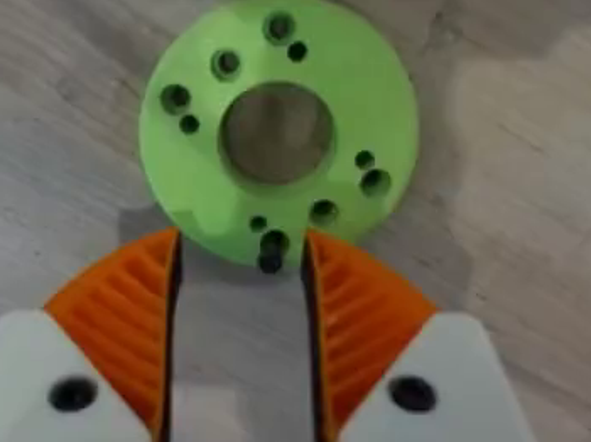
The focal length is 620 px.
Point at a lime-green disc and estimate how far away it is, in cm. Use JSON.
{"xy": [299, 43], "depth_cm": 19.1}
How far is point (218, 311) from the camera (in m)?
0.242
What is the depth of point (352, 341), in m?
0.143
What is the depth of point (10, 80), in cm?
21.8
